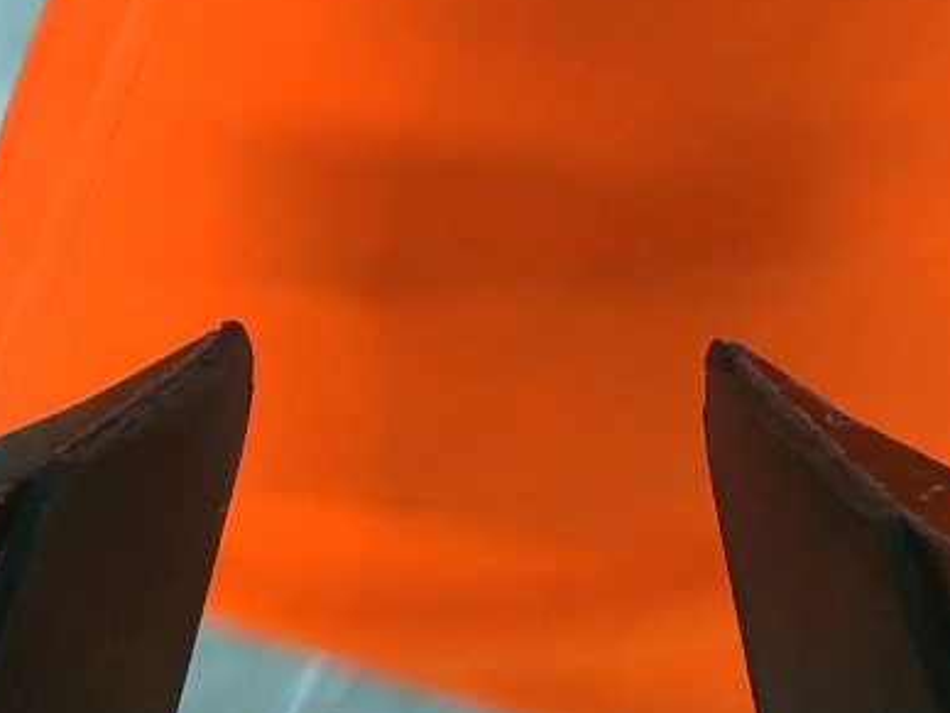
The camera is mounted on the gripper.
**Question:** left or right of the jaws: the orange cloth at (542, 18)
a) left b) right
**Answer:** b

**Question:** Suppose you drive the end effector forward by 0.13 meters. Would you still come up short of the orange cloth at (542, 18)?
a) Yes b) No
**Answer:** b

